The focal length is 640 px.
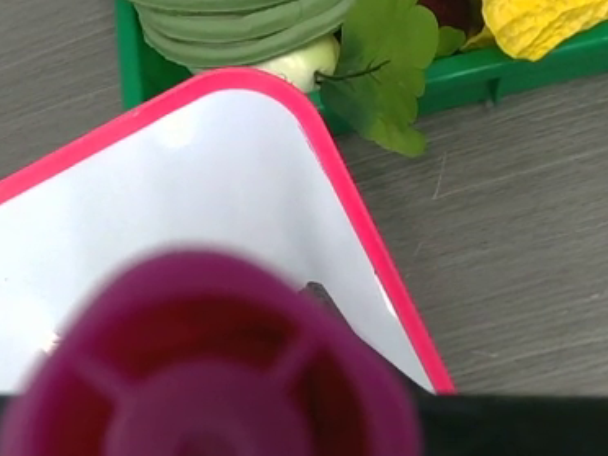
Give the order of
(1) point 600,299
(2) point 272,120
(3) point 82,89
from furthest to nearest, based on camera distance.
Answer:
(3) point 82,89 → (1) point 600,299 → (2) point 272,120

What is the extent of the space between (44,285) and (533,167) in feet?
0.826

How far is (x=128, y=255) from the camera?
0.596 feet

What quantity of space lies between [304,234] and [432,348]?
5.5 centimetres

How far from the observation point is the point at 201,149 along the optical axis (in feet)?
0.575

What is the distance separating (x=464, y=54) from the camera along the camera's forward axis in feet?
0.962

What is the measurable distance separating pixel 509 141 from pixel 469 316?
9.5 cm

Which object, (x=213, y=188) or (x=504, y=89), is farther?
(x=504, y=89)

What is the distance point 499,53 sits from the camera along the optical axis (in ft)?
0.952

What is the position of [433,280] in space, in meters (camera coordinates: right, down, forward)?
(0.066, 0.027, 0.329)

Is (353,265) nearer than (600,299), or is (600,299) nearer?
(353,265)

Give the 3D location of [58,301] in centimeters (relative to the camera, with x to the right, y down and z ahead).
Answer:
(-7.1, 2.1, 18.3)

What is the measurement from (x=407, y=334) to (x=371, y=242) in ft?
0.104

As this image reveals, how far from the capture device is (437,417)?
4.1 cm

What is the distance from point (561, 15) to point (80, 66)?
0.938ft

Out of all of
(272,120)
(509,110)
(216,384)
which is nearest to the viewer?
(216,384)

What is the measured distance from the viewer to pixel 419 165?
346 mm

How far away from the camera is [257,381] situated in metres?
0.045

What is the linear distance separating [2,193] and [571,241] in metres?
0.263

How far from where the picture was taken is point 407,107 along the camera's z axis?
0.800 feet

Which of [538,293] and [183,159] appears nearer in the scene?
[183,159]

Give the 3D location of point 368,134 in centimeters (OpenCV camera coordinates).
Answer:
(2.8, -4.1, 28.1)

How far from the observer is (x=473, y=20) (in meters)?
0.312
